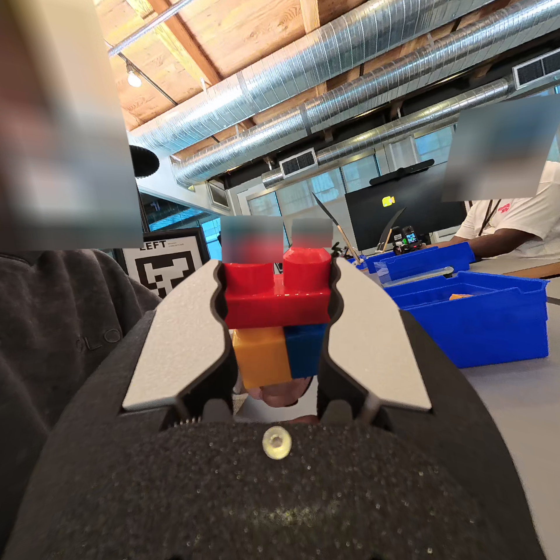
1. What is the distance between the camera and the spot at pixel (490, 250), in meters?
0.97
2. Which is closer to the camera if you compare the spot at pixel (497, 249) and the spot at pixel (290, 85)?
spot at pixel (497, 249)
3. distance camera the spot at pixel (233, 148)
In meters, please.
3.37
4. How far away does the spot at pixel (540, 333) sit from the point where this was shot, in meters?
0.30
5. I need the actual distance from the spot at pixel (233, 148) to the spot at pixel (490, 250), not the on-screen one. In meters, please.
3.35
